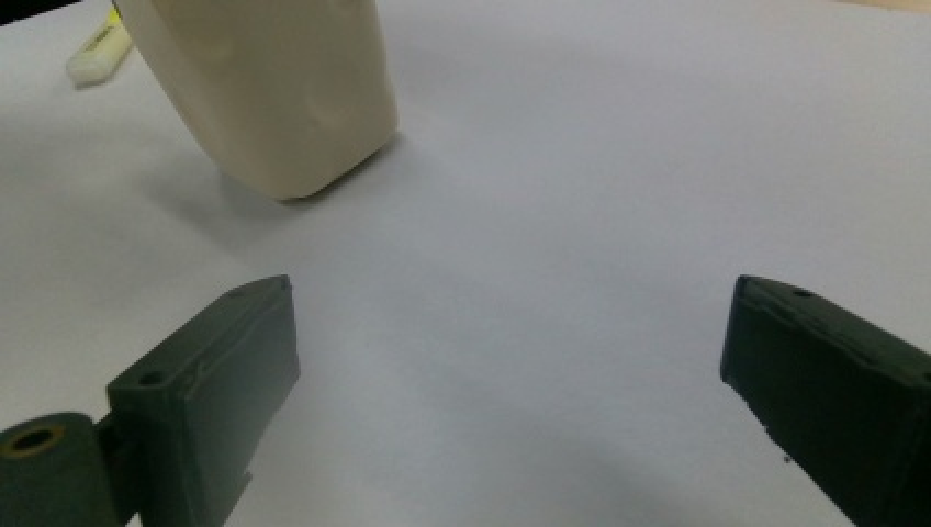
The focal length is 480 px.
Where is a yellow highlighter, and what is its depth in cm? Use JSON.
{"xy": [97, 53], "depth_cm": 32.7}
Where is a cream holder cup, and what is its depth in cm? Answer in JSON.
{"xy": [273, 88], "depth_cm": 17.4}
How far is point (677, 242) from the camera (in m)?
0.181
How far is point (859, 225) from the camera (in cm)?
17.7
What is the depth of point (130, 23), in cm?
17.5
